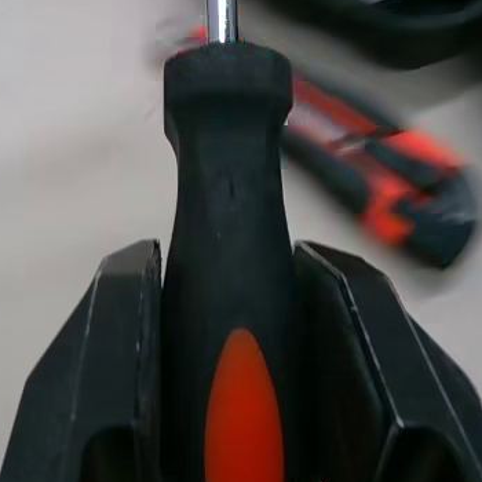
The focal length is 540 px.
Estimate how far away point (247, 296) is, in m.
0.075
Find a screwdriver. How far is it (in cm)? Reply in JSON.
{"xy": [237, 471], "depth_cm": 6.8}
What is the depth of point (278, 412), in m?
0.070
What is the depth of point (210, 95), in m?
0.087
